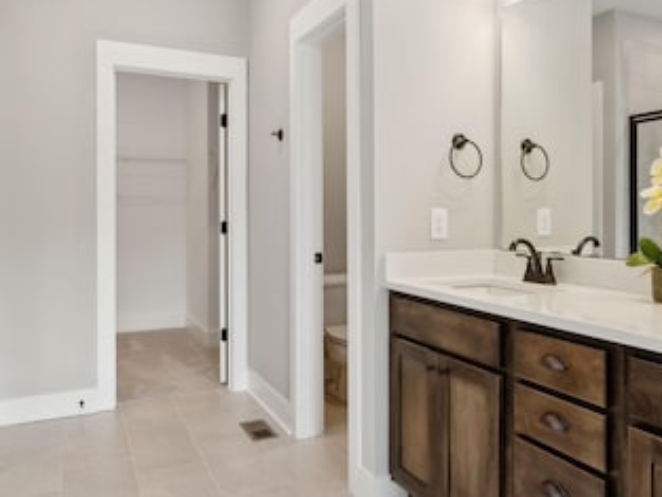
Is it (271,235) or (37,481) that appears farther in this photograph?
(271,235)

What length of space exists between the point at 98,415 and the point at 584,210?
2.84m

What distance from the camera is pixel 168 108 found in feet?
18.7

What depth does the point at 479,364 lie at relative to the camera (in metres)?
1.80

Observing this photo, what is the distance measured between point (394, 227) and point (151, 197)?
13.4 feet

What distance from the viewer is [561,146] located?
2.13 m

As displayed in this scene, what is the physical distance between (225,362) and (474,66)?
2.52 meters

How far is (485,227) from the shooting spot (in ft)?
7.89

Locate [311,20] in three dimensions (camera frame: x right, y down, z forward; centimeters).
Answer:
(-8, -110, 271)

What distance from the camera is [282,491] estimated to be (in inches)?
98.0

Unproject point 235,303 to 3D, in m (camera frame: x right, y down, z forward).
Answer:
(-0.59, 0.34, 3.76)

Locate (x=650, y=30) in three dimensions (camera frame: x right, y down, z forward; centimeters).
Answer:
(106, -72, 179)

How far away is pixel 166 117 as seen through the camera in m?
5.70

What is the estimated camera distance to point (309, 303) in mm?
2992

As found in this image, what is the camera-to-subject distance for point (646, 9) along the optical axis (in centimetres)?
179

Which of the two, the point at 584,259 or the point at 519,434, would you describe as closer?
the point at 519,434

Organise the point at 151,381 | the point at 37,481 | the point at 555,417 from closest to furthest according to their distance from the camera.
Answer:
1. the point at 555,417
2. the point at 37,481
3. the point at 151,381

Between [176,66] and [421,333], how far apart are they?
7.86ft

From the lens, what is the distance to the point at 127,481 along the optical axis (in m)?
2.63

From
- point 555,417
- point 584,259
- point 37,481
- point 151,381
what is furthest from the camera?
point 151,381

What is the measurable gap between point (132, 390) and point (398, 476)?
2.25m

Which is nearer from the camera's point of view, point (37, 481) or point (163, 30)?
point (37, 481)

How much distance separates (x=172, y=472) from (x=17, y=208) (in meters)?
1.68
